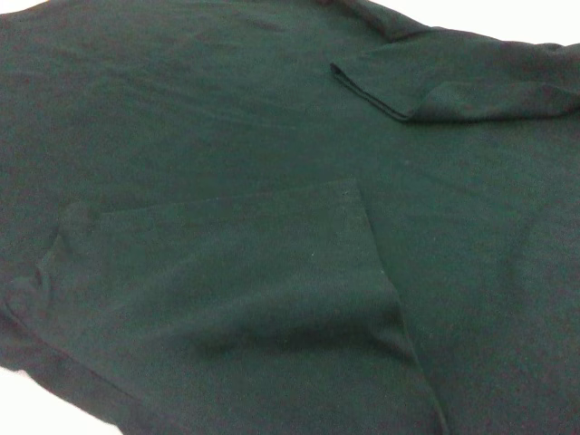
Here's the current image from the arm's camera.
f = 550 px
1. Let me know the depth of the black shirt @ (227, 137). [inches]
15.7 in
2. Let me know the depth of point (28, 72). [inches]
19.8 in
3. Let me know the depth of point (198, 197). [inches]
13.9 in
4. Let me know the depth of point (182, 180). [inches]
14.4 in
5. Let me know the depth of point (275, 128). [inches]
15.9 in
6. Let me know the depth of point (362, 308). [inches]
10.5 in
